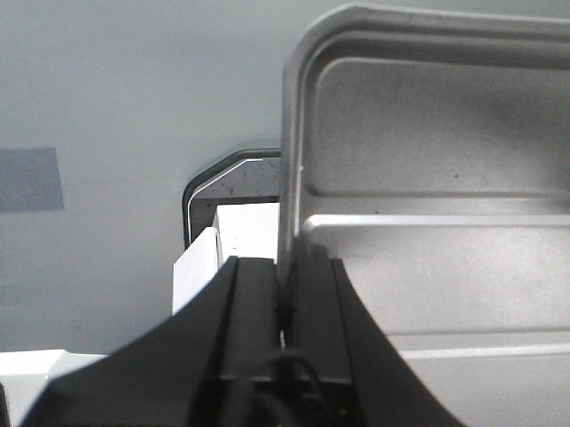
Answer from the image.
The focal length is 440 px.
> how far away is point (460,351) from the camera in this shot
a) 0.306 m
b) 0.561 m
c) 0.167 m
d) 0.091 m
c
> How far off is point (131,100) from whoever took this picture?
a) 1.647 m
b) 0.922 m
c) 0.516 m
b
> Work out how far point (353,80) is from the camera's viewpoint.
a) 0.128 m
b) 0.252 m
a
